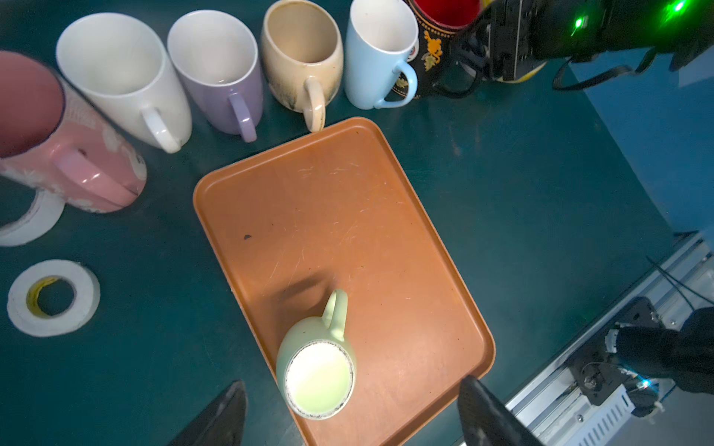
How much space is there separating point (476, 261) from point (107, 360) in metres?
0.465

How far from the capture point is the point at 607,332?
39.1 centimetres

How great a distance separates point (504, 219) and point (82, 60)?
53.3cm

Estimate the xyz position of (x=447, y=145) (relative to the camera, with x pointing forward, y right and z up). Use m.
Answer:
(0.404, 0.154, 0.146)

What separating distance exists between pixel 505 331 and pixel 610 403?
0.661 feet

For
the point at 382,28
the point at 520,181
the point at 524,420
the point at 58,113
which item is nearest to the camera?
the point at 58,113

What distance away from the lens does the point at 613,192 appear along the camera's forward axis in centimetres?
46.9

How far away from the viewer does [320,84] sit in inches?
11.24

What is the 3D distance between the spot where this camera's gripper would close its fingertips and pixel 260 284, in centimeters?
23.5

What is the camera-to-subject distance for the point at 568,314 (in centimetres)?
39.5

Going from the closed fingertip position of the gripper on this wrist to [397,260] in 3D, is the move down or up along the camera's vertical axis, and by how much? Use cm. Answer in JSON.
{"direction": "up", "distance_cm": 2.6}

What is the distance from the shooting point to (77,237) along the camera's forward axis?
10.74 inches

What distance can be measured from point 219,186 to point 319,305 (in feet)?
0.615

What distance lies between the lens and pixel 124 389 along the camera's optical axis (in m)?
0.256

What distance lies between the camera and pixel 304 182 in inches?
13.34

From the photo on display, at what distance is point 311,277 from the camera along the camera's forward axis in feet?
1.040

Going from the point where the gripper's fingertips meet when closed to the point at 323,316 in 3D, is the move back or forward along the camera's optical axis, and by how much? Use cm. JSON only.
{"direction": "forward", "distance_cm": 17.0}

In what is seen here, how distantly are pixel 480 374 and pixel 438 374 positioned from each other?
0.059 metres

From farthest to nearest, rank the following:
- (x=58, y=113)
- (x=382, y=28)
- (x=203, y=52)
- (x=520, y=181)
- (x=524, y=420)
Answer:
(x=520, y=181) > (x=524, y=420) > (x=382, y=28) > (x=203, y=52) > (x=58, y=113)

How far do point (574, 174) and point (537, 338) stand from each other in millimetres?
293

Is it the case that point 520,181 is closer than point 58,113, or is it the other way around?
point 58,113

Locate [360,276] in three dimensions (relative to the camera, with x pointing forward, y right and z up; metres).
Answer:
(0.331, 0.010, -0.043)

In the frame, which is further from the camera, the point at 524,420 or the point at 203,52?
the point at 524,420

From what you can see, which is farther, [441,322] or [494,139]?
[494,139]

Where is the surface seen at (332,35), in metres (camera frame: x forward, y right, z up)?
(0.300, -0.024, 0.233)

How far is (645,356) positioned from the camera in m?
0.344

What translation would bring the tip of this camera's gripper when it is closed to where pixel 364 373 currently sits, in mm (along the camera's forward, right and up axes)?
(215, 15, -102)
